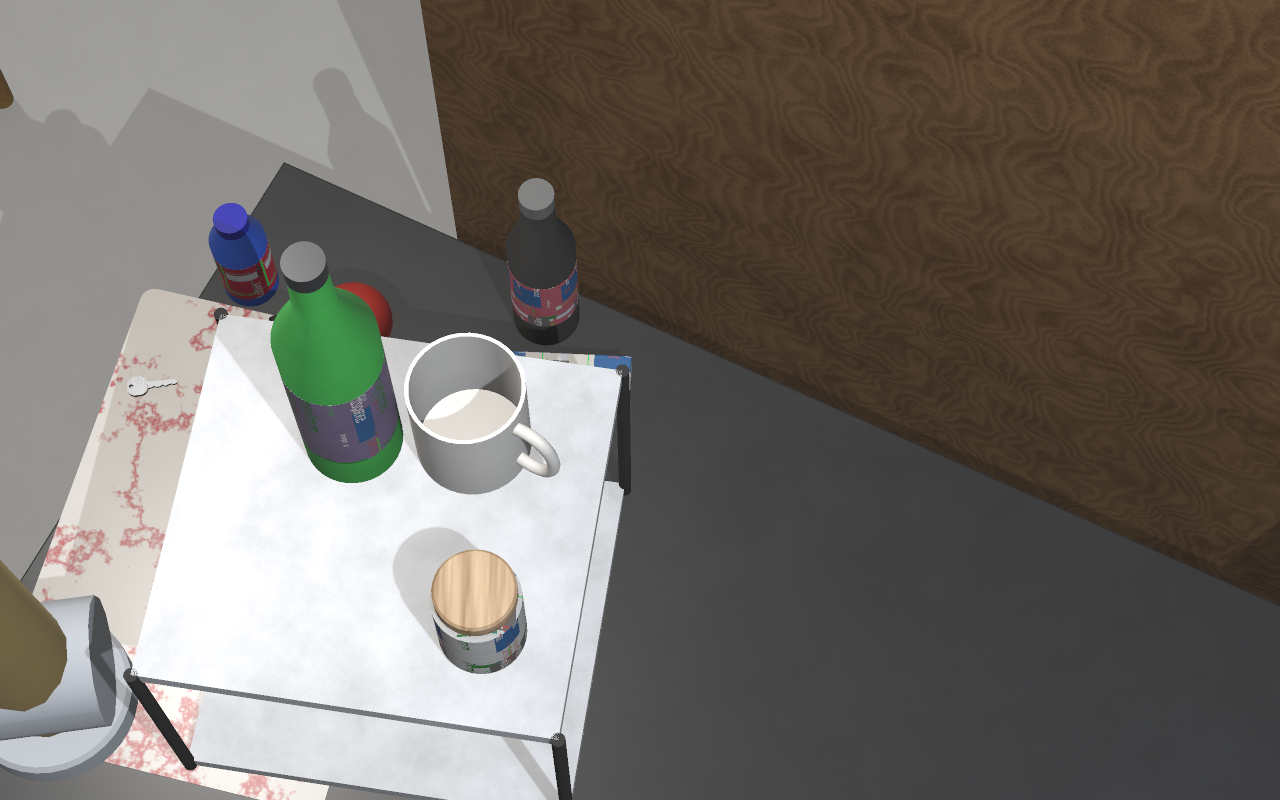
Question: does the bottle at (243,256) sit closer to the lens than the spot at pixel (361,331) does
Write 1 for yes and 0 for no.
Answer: 0

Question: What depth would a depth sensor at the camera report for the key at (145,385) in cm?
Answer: 214 cm.

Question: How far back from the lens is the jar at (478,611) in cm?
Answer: 168 cm.

